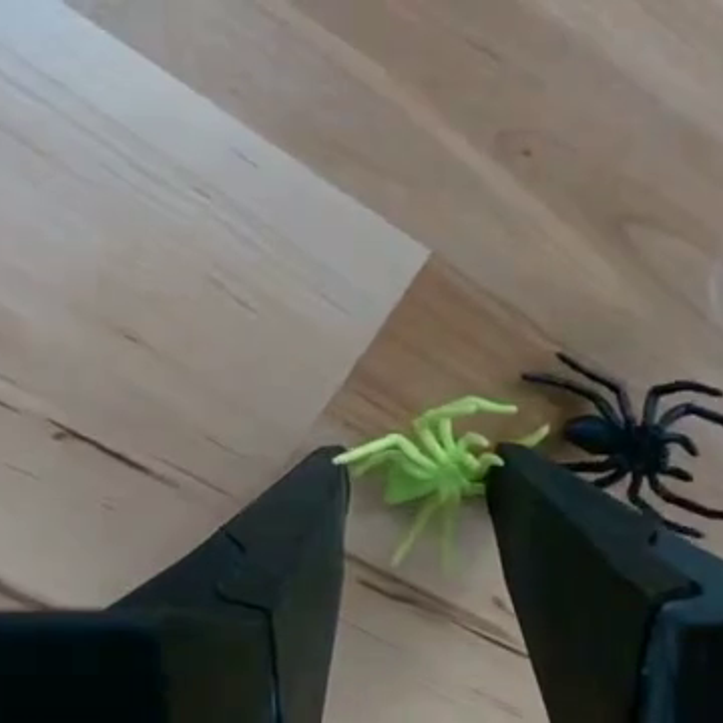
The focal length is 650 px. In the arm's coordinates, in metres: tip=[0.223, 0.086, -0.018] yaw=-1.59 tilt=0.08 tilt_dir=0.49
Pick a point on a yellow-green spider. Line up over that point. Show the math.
Yellow-green spider: at (438, 460)
Where the gripper would land: (427, 472)
Offset right in the image ≈ 0.002 m
Offset up in the image ≈ 0.003 m
Image right, in the arm's axes = (cos(yaw), sin(yaw)) = (cos(-1.59), sin(-1.59)) = (-0.019, -1.000)
Image up, in the arm's axes = (-sin(yaw), cos(yaw)) = (1.000, -0.019)
Move = offset right × image right + offset up × image up = 0.002 × (-0.019, -1.000) + 0.003 × (1.000, -0.019) = (0.003, -0.002) m
New position = tip + move = (0.223, 0.086) + (0.003, -0.002) = (0.226, 0.084) m
Distance to move = √(0.003² + (-0.002)²) = 0.004 m
Lined up before moving (within 0.02 m)? 0.004 < 0.02, so yes
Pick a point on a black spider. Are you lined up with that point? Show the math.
Black spider: at (635, 436)
Where the gripper would land: (427, 472)
Offset right in the image ≈ 0.033 m
Offset up in the image ≈ 0.008 m
Image right, in the arm's axes = (cos(yaw), sin(yaw)) = (cos(-1.59), sin(-1.59)) = (-0.019, -1.000)
Image up, in the arm's axes = (-sin(yaw), cos(yaw)) = (1.000, -0.019)
Move = offset right × image right + offset up × image up = 0.033 × (-0.019, -1.000) + 0.008 × (1.000, -0.019) = (0.007, -0.033) m
New position = tip + move = (0.223, 0.086) + (0.007, -0.033) = (0.230, 0.053) m
Distance to move = √(0.007² + (-0.033)²) = 0.034 m
Lined up (within 0.02 m)? 0.034 ≥ 0.02, so no
